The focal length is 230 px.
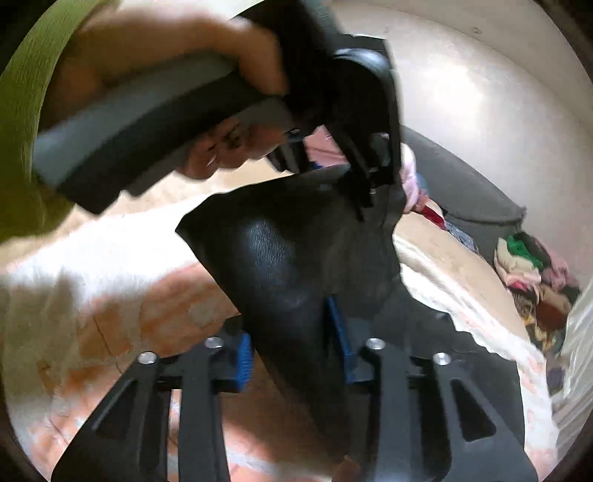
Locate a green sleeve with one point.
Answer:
(22, 111)

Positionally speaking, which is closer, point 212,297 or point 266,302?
point 266,302

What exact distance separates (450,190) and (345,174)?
1.932 m

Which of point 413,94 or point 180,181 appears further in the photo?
point 413,94

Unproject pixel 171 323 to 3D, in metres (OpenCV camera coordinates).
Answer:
(-0.108, 0.069, 0.170)

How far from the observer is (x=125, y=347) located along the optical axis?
0.127 metres

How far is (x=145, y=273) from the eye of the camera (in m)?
0.202

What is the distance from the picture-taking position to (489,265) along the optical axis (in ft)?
4.306

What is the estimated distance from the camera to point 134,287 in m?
0.179

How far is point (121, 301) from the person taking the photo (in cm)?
15.8

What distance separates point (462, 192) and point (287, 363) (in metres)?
2.048

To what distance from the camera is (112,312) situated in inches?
5.69

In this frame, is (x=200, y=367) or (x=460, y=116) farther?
(x=460, y=116)

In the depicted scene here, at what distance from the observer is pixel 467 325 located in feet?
1.247

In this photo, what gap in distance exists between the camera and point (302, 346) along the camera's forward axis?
98 mm

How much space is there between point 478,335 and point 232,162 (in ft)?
1.864

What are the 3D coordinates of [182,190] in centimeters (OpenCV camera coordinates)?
(-21.5, -10.3, 39.1)

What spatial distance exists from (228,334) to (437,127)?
2329 millimetres
